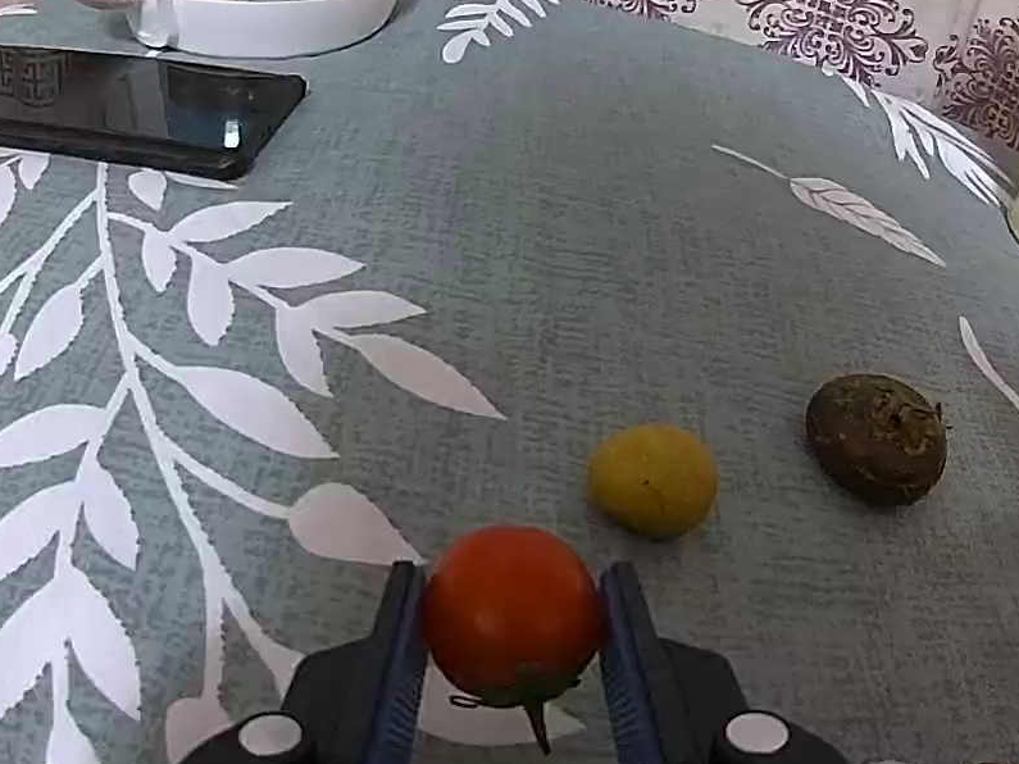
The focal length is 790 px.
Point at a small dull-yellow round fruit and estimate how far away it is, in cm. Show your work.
Pixel: (654, 473)
Opposite edges: (588, 481), (717, 481)
Span in pixels = 717 - 588 = 129 px
Actual span: about 2.9 cm
Distance = focal length * actual span / span in pixels = 790 * 2.9 / 129 = 17.8 cm
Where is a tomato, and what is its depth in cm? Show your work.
Pixel: (512, 606)
Opposite edges: (468, 692), (570, 546)
Span in pixels = sqrt((570 - 468)^2 + (692 - 546)^2) = 178 px
Actual span: about 2.7 cm
Distance = focal length * actual span / span in pixels = 790 * 2.7 / 178 = 12.0 cm
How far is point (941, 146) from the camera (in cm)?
42.4
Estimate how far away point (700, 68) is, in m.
0.41
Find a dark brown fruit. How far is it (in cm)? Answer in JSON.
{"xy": [874, 433], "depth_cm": 19.2}
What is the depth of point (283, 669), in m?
0.13
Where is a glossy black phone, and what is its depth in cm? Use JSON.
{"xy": [133, 109], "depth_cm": 25.5}
